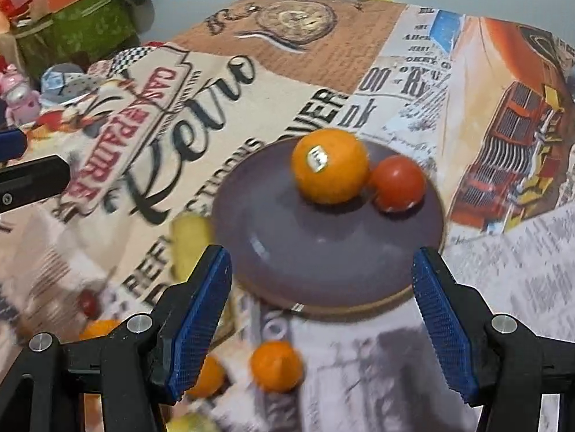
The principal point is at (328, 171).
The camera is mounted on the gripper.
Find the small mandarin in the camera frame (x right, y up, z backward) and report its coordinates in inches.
[-1.0, -4.7, -7.5]
